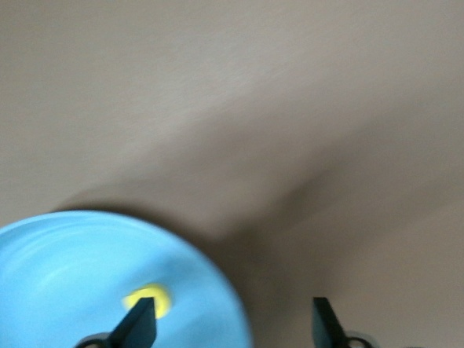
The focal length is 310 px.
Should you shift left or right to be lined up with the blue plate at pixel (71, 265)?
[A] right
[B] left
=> [B] left
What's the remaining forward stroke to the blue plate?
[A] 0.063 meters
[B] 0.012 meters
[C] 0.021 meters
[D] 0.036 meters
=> [D] 0.036 meters
